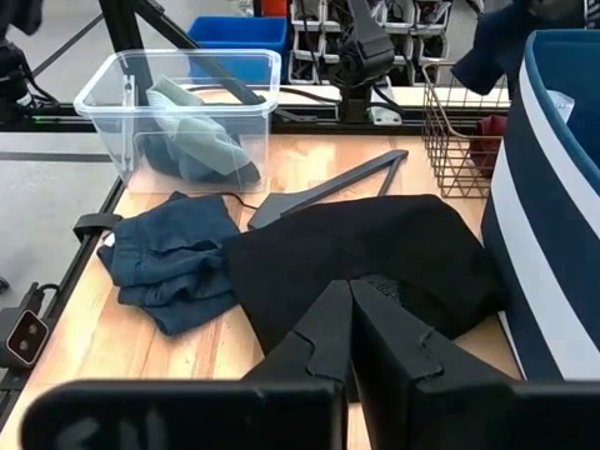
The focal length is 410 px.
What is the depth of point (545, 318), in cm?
32.5
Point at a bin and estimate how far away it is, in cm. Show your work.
Pixel: (186, 145)
Edges: (91, 120), (267, 122)
Size in the image = √((267 − 91)² + (122 − 120)²) = 176 px
Actual size ≈ 22.2 cm
Depth = focal length × actual size ÷ size in the image = 410 × 22.2 ÷ 176 = 51.7 cm
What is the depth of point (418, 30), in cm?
214.3
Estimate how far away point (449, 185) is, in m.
0.624
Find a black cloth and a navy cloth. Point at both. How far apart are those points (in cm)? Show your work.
Black cloth: pixel (395, 238), depth ≈ 46.7 cm
Navy cloth: pixel (164, 260), depth ≈ 45.8 cm
Gap across the image ≈ 26.6 cm
Depth gap = 46.7 − 45.8 = 0.9 cm
Distance = √(gap across the image² + depth gap²) = √(26.6² + 0.9²) = 26.6 cm
